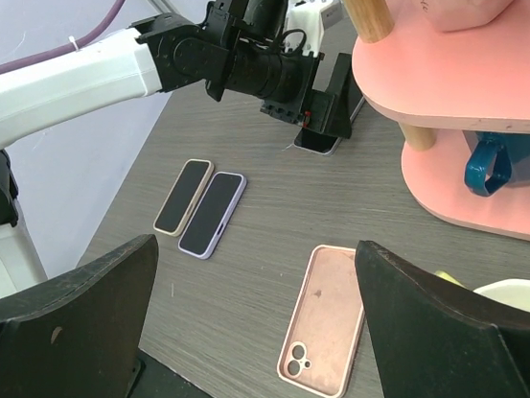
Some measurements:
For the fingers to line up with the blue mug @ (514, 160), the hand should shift 212 millimeters to the right.
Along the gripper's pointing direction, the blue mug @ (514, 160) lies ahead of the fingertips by 144 millimeters.
